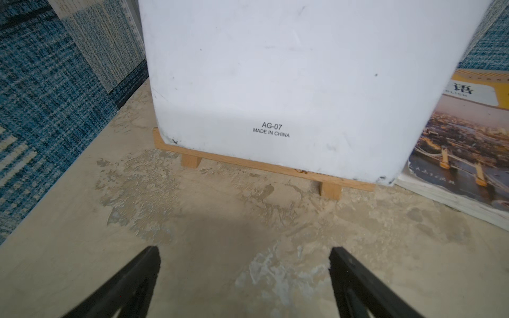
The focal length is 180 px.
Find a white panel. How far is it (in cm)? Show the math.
Position in the image: (289, 69)
Opposite edges: (151, 94), (441, 94)
Apparent size = 441 − 151 = 290 px
Actual size ≈ 17.5 cm
Depth = focal length × actual size / apparent size = 180 × 17.5 / 290 = 10.9 cm
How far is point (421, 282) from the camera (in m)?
0.137
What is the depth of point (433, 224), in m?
0.161
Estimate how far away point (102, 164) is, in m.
0.214
